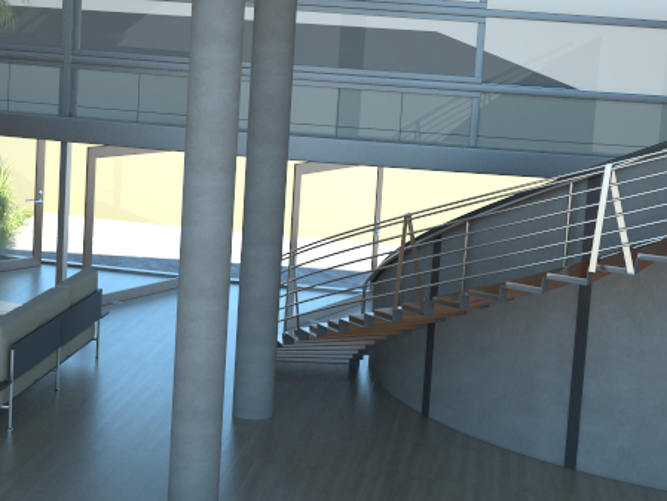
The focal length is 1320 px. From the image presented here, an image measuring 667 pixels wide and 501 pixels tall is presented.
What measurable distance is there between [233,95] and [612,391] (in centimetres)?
414

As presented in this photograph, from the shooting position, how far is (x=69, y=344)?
1318cm

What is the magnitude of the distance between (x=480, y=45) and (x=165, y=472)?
6954 mm

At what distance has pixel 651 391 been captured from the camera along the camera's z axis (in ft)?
35.8

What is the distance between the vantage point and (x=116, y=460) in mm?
10954

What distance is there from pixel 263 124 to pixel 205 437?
3.14 meters

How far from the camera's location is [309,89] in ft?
51.4

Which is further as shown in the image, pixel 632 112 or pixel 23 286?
pixel 23 286

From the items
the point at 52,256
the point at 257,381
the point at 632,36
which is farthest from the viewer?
the point at 52,256

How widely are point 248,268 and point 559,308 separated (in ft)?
9.22

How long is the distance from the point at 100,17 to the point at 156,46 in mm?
795

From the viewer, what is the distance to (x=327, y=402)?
42.3ft

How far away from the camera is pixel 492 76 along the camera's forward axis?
1546 cm

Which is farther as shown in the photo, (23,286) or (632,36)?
(23,286)

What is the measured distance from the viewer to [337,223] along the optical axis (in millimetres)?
16402

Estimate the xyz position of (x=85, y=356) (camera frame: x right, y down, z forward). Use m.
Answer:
(-2.60, 1.10, 14.01)

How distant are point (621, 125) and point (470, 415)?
506cm

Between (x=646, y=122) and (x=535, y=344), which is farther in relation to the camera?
(x=646, y=122)

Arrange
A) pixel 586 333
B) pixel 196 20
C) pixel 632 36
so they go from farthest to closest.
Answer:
pixel 632 36
pixel 586 333
pixel 196 20

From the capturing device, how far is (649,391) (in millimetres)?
10903

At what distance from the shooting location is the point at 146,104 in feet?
52.5

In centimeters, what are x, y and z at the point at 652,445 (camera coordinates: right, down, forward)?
(265, 161, 1095)

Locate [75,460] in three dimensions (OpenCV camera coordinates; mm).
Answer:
(-2098, 1695, 10898)
